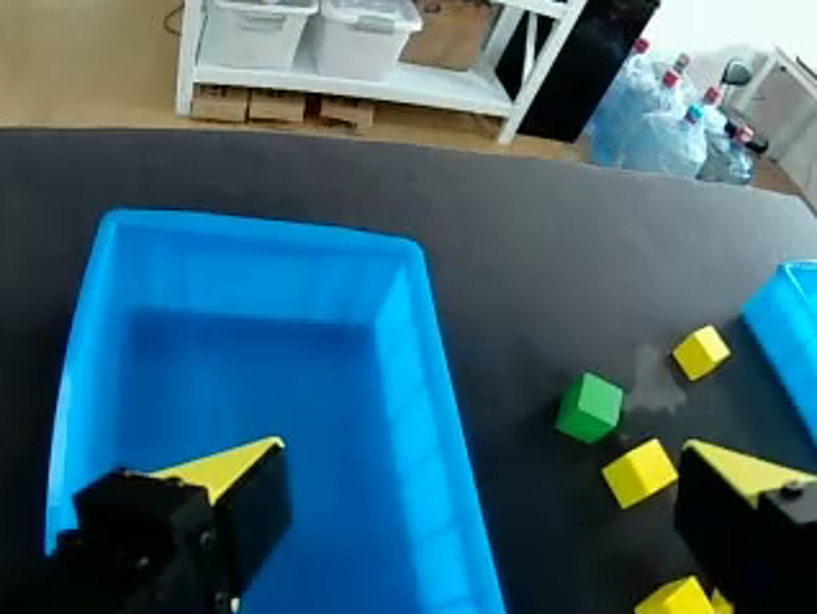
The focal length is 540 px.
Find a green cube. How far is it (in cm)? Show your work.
Location: (592, 407)
Edge pixels: (576, 439), (604, 381)
Apparent size = √((604 - 576)² + (439 - 381)²) = 64 px
Physical size ≈ 4.1 cm
Depth = focal length × physical size / apparent size = 540 × 4.1 / 64 = 34.6 cm
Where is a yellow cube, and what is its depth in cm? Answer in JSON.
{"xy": [643, 471], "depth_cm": 29.8}
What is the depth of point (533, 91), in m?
1.751
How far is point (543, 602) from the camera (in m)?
0.247
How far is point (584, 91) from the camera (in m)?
1.898
